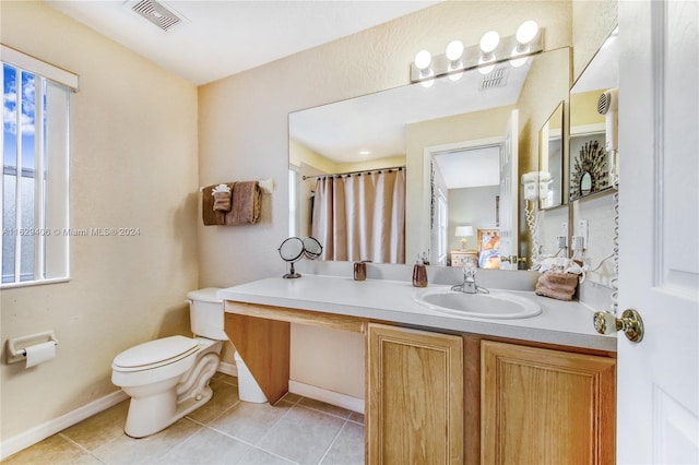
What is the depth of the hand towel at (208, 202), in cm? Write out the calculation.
Opposite edges: (215, 184), (215, 225)
Real size ≈ 32.4 cm
Size in the image = 225 - 184 = 41 px
Focal length ≈ 260 px
Depth = focal length × real size / size in the image = 260 × 32.4 / 41 = 205.5 cm
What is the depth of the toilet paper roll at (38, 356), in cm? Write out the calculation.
Opposite edges: (25, 358), (56, 350)
Real size ≈ 16.7 cm
Size in the image = √((56 - 25)² + (358 - 350)²) = 32 px
Depth = focal length × real size / size in the image = 260 × 16.7 / 32 = 135.7 cm
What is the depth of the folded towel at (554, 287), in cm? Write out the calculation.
Opposite edges: (536, 281), (577, 288)
Real size ≈ 17.9 cm
Size in the image = √((577 - 536)² + (288 - 281)²) = 42 px
Depth = focal length × real size / size in the image = 260 × 17.9 / 42 = 110.8 cm
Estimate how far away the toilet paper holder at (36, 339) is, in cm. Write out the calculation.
Opposite edges: (6, 351), (57, 341)
Real size ≈ 27.3 cm
Size in the image = √((57 - 6)² + (351 - 341)²) = 52 px
Depth = focal length × real size / size in the image = 260 × 27.3 / 52 = 136.5 cm
